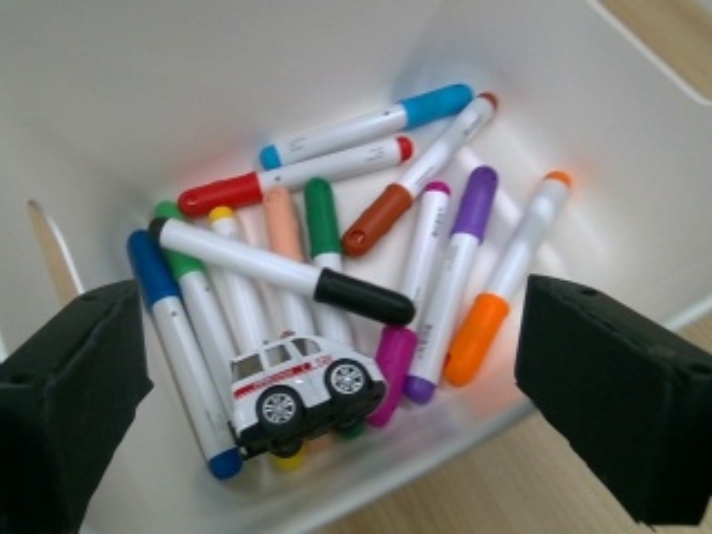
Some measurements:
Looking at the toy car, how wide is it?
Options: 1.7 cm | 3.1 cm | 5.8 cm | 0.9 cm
5.8 cm
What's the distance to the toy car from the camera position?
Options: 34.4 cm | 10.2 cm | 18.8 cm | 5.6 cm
18.8 cm
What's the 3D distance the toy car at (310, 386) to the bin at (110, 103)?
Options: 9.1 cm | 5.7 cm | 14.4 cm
14.4 cm
